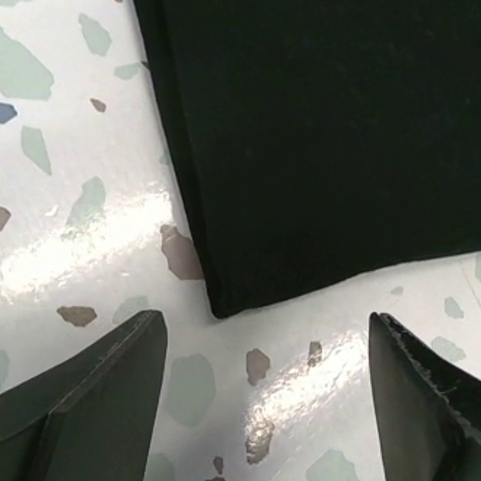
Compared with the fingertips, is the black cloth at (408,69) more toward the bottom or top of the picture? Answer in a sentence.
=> The black cloth at (408,69) is nearer the top of the picture than the fingertips.
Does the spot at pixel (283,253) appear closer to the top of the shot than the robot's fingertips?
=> Yes.
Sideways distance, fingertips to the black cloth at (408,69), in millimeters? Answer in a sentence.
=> Lining my fingers up with the black cloth at (408,69) takes a sideways move of 52 millimeters right.
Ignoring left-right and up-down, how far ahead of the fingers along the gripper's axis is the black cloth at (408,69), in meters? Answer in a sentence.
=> The approach-axis offset between the TCP and the black cloth at (408,69) is 0.112 meters.
